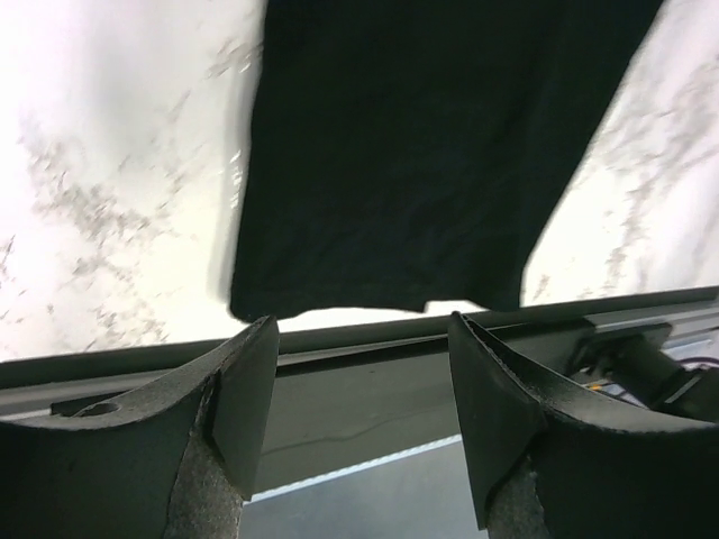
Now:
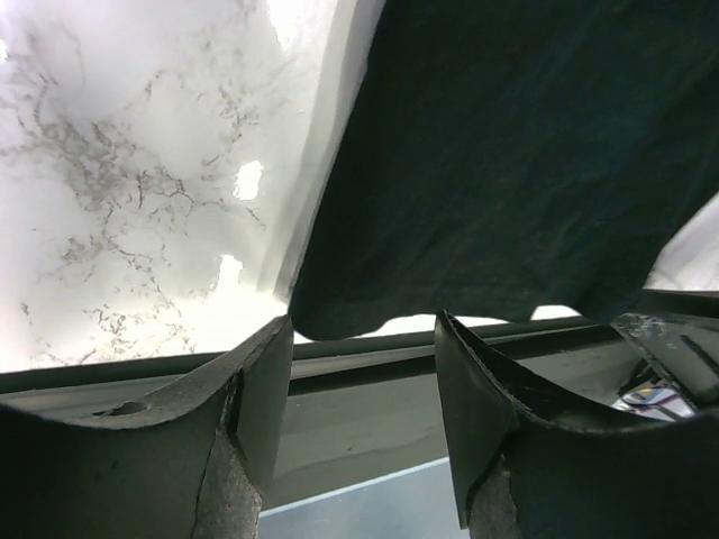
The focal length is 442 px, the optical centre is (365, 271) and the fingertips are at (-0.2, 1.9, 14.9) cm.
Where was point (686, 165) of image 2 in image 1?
[513, 183]
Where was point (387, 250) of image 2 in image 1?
[292, 258]
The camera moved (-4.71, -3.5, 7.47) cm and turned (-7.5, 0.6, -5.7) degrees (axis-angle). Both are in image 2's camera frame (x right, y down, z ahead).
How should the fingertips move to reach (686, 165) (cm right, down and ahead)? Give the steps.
In image 1: (513, 183)
Lens distortion: small
Corrected for the turn = (513, 183) rotated by (7.5, -0.6, 5.7) degrees = (524, 137)
Disparity in x = 524 - 686 = -162 px
Pixels from centre = 524 - 365 = 159 px
Depth = (focal length * move right - pixels from centre * move ahead) / disparity = (442 * (-4.71) - 159 * 7.47) / (-162) = (-2081.82 - 1187.73) / (-162) = -3269.55 / (-162) = 20.2 cm
Right of the camera ≈ 14.9 cm
Down from the camera ≈ -4.9 cm
From the fingertips = (right, down, depth) - fingertips = (14.9, -4.9, 20.2) - (-0.2, 1.9, 14.9) = (15.1, -6.8, 5.3) cm
Between the fingers? no
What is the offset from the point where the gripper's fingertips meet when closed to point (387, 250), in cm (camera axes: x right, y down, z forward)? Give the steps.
In image 1: (292, 258)
Lens distortion: small
Corrected for the turn = (292, 258) rotated by (7.5, -0.6, 5.7) degrees = (291, 192)
Disparity in x = 291 - 387 = -96 px
Pixels from centre = 291 - 365 = -74 px
Depth = (focal length * move right - pixels from centre * move ahead) / disparity = (442 * (-4.71) - (-74) * 7.47) / (-96) = (-2081.82 - (-552.78)) / (-96) = -1529.04 / (-96) = 15.9 cm
Right of the camera = (x - centre x) * depth / focal length = (387 - 365) * 15.9 / 442 = 0.8 cm
Down from the camera = (y - centre y) * depth / focal length = (250 - 271) * 15.9 / 442 = -0.8 cm
From the fingertips = (right, down, depth) - fingertips = (0.8, -0.8, 15.9) - (-0.2, 1.9, 14.9) = (1.0, -2.7, 1.0) cm
Between the fingers? no
